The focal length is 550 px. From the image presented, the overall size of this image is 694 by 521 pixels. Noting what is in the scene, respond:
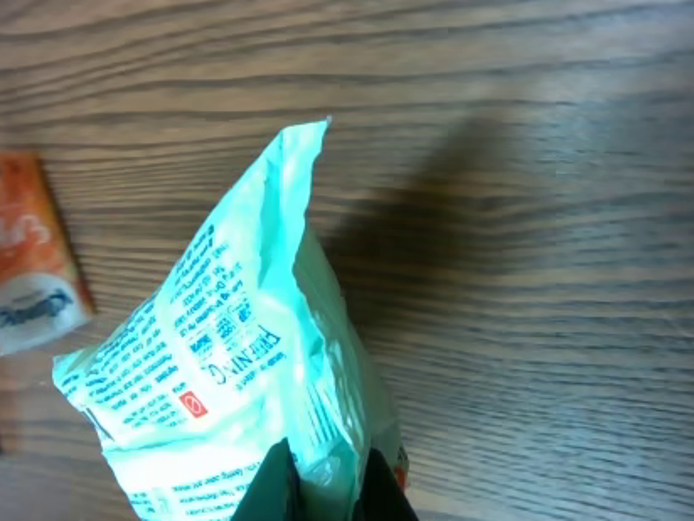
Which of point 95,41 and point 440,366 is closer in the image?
point 440,366

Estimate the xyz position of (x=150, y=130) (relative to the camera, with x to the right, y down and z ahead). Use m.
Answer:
(-0.067, -0.044, 0.186)

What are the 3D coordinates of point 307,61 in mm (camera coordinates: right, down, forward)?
(-11, -54, 150)

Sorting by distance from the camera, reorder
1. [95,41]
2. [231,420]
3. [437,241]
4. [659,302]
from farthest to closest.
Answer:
[95,41], [437,241], [659,302], [231,420]

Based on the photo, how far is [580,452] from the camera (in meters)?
0.139

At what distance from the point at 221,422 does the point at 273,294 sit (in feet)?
0.096

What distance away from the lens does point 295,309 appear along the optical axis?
86 mm

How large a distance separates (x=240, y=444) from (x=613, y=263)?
9.0cm

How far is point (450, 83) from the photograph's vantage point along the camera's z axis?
5.21 inches

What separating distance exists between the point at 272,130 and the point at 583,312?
9.8 cm

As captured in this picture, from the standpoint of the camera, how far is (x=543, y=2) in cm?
11.9

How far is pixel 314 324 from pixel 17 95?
19.9 centimetres

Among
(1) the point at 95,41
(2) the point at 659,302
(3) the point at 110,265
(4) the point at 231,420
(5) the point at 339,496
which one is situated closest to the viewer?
(5) the point at 339,496

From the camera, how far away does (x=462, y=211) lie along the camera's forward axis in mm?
139

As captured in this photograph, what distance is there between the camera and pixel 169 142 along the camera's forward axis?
0.600ft

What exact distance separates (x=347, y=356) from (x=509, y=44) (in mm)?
82

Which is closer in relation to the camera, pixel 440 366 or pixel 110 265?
pixel 440 366

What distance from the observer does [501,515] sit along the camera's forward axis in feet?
0.507

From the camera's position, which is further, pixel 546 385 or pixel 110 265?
pixel 110 265

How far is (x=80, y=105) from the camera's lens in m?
0.200

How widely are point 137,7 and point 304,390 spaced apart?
0.493 feet

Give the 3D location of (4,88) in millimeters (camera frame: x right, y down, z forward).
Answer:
(-141, -70, 221)

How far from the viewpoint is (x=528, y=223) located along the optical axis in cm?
13.1
